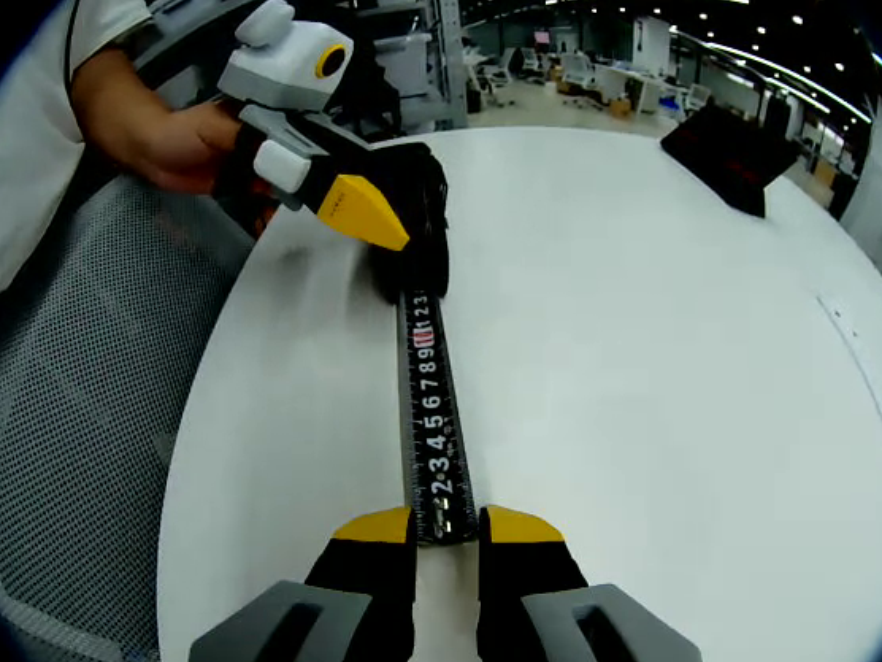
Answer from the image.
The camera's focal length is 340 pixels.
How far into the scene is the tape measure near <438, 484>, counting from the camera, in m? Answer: 0.113m
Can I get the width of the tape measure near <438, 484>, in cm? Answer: 2.2cm
